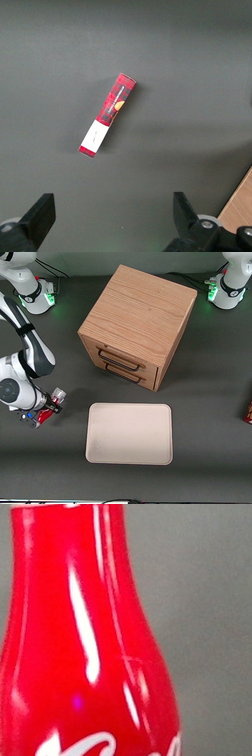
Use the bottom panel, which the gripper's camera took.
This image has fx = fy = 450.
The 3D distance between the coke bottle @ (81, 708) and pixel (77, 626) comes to 0.7 inches.
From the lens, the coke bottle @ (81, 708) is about 3.7 inches away.
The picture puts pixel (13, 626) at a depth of 4.0 inches.
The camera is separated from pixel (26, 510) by 3.9 inches.
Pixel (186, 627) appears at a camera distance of 9.9 inches.
